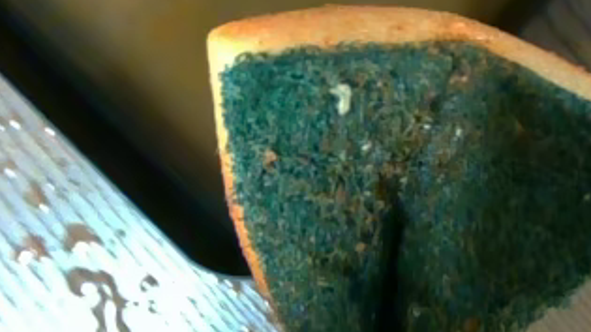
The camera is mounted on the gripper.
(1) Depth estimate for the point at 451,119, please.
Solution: The image puts the point at 451,119 at a depth of 67mm.
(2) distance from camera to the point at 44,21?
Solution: From the viewpoint of this photo, the point at 44,21 is 226mm away.
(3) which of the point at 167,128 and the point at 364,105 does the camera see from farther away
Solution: Of the point at 167,128 and the point at 364,105, the camera is farther from the point at 167,128.
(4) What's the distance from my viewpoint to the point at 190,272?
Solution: The z-distance from the camera to the point at 190,272 is 228mm.
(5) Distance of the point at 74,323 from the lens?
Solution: The camera sees the point at 74,323 at a depth of 233mm.
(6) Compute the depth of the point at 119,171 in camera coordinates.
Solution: The image puts the point at 119,171 at a depth of 209mm.
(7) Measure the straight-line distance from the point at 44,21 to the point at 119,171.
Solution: The straight-line distance between the point at 44,21 and the point at 119,171 is 64mm.
